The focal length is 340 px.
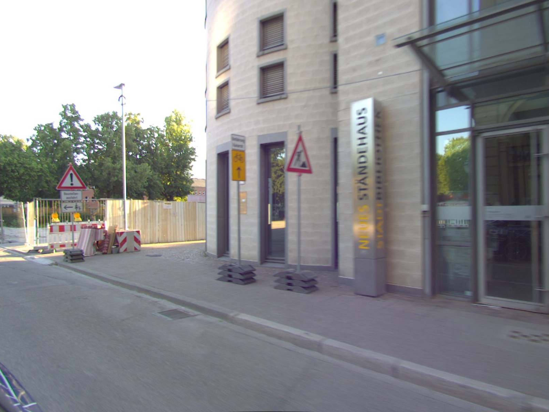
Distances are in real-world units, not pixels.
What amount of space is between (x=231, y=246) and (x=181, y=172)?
65.0 meters

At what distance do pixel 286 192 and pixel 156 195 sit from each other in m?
55.3

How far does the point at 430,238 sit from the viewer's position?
18.4ft

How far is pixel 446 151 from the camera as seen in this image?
588 cm

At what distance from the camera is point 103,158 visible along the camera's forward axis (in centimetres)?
4810

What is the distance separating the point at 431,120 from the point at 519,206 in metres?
1.81

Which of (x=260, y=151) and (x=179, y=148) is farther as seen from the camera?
(x=179, y=148)

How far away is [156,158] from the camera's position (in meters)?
61.8

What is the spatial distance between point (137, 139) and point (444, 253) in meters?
61.9

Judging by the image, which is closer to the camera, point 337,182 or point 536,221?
point 536,221

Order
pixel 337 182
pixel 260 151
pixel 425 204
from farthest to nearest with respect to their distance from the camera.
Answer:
1. pixel 260 151
2. pixel 337 182
3. pixel 425 204

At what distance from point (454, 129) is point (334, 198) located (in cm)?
307

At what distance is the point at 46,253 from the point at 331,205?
35.8 ft

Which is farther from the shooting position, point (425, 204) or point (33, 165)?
point (33, 165)

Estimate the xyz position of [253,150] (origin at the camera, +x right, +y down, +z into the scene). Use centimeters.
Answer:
(-45, -112, 709)

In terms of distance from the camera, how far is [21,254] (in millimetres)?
13321

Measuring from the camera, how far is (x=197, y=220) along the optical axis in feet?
59.5

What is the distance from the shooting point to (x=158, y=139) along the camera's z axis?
63.7m

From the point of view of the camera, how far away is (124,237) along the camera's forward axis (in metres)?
12.3

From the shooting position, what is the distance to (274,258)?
8804mm

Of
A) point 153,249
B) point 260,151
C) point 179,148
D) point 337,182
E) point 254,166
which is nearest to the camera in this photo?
point 254,166

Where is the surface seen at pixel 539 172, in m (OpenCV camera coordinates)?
(3.71, -0.46, 4.81)

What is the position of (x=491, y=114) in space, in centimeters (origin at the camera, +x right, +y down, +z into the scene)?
(429, -175, 677)
